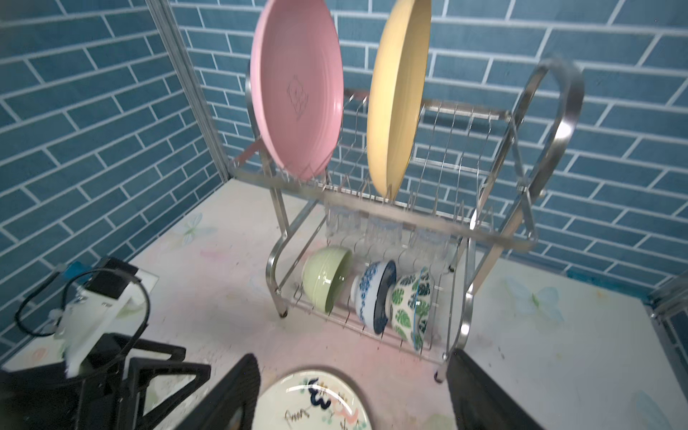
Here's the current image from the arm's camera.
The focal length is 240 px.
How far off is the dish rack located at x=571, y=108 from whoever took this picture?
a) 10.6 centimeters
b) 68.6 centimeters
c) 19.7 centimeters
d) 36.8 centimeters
c
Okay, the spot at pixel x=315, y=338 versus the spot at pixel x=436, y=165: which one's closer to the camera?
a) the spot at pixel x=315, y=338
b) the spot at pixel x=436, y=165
a
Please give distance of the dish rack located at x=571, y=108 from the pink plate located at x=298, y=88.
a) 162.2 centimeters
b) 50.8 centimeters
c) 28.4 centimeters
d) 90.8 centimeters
c
